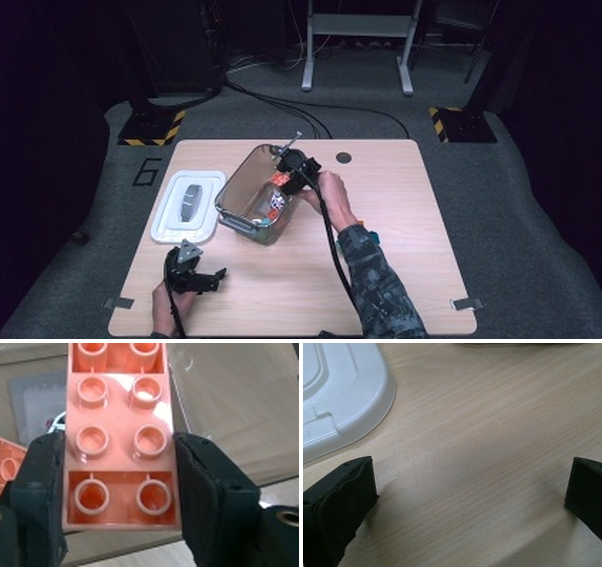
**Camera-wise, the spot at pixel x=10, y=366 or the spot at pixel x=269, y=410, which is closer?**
The spot at pixel x=10, y=366.

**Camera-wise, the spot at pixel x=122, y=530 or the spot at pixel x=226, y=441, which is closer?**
The spot at pixel x=122, y=530.

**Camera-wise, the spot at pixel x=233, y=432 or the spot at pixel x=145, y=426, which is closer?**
The spot at pixel x=145, y=426.

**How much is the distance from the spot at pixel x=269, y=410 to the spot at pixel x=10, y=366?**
19.7cm.

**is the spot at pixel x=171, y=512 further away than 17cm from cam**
No.

